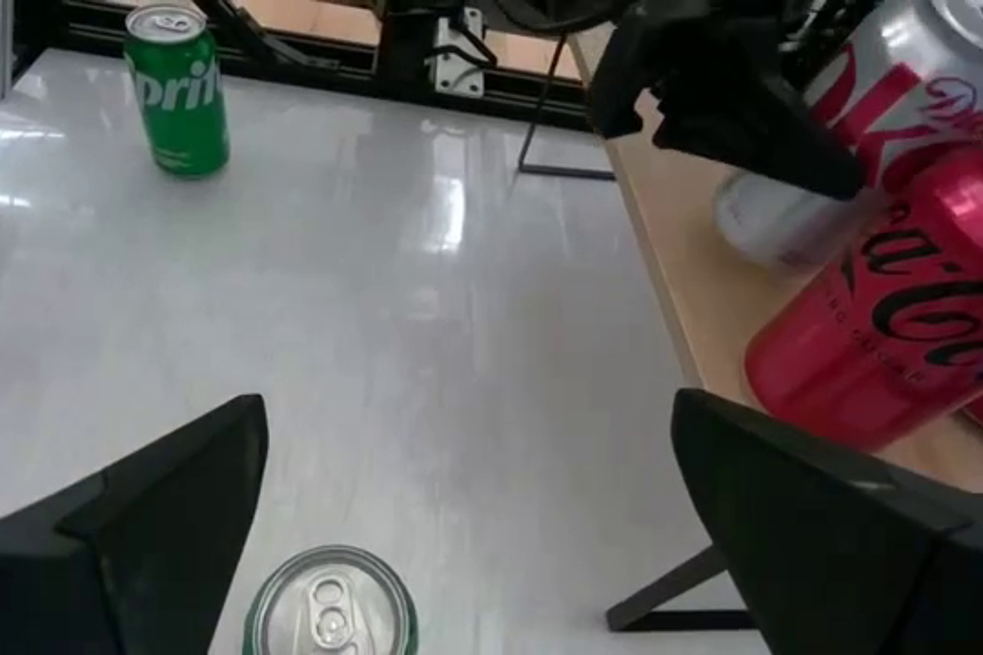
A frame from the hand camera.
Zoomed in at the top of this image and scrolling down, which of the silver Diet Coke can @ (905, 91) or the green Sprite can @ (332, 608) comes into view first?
the silver Diet Coke can
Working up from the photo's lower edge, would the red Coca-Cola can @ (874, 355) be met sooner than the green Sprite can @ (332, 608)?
no
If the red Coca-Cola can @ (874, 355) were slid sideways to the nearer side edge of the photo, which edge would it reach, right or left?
right
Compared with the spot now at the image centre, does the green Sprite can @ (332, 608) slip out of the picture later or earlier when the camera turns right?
earlier
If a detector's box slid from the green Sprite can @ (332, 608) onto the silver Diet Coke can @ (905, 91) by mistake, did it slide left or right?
right
